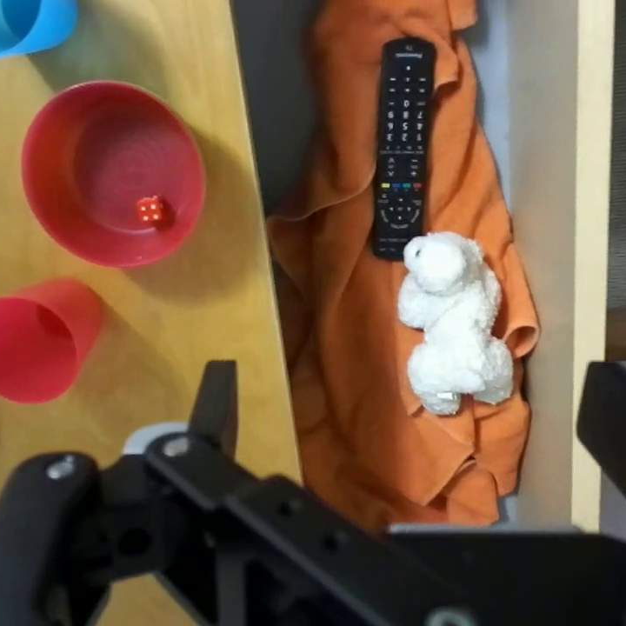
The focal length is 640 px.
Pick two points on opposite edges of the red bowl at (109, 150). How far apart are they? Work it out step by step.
True size ~ 12.0 cm
Opposite edges: (44, 106), (181, 242)
Size in pixels = sqrt((181 - 44)**2 + (242 - 106)**2) = 193 px
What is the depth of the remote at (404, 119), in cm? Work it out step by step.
True size ~ 21.5 cm
Opposite edges: (396, 260), (409, 37)
Size in pixels = sqrt((409 - 396)**2 + (260 - 37)**2) = 223 px
Depth = focal length * true size / size in pixels = 640 * 21.5 / 223 = 61.7 cm
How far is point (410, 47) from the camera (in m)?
0.607
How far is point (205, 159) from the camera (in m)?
0.459
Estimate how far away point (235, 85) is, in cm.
44.4
